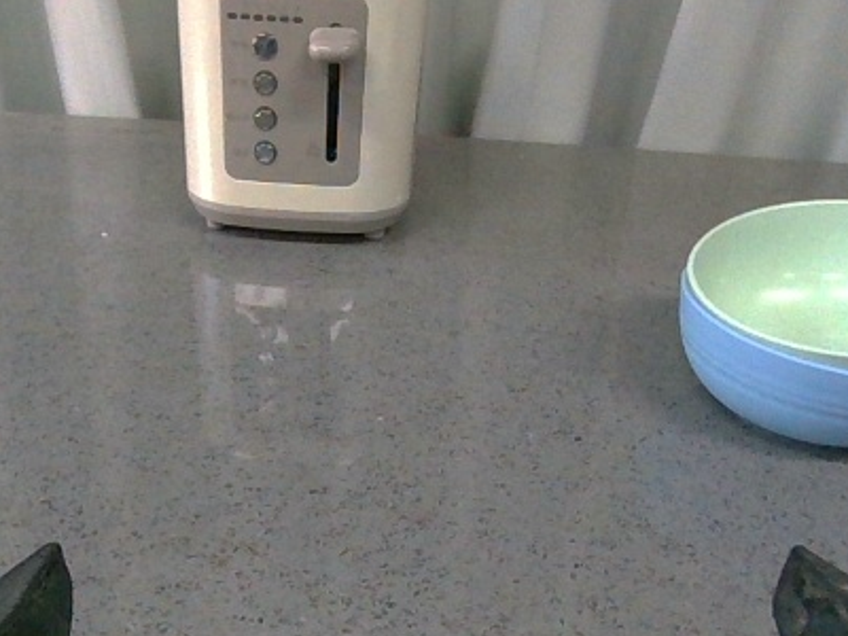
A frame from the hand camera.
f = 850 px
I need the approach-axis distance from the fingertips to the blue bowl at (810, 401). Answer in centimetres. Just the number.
22.8
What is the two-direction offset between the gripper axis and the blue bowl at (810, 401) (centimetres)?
right: 19.1, down: 10.9
